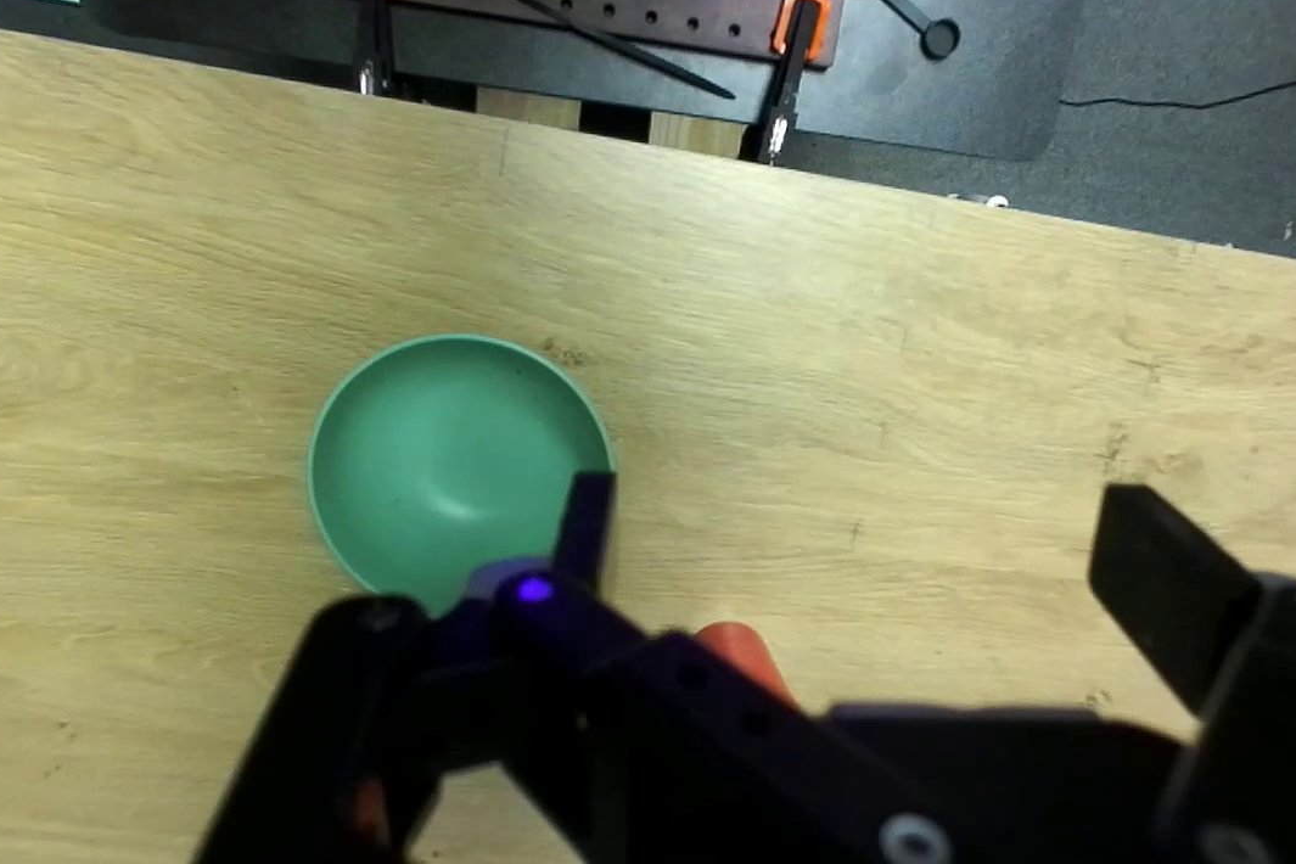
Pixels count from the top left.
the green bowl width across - 5.8 inches
